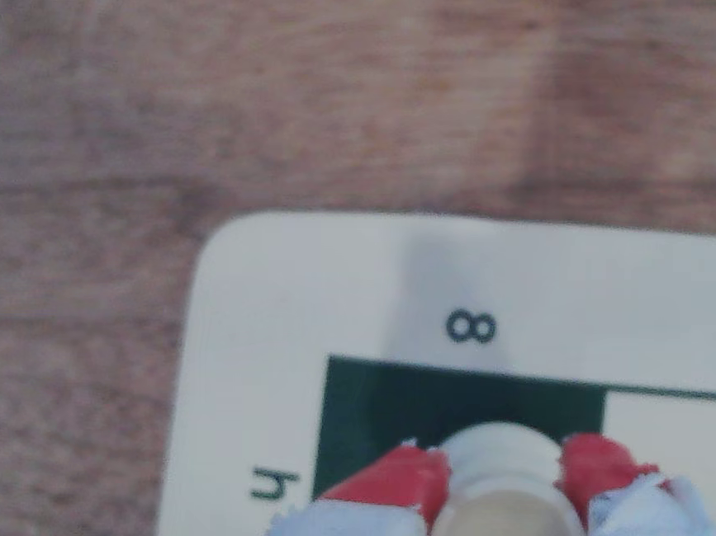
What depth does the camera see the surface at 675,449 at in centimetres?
12.5
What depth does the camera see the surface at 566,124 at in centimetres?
13.7
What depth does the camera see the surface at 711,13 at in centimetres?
13.6
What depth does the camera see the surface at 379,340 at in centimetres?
13.6
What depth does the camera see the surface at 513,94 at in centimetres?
13.9
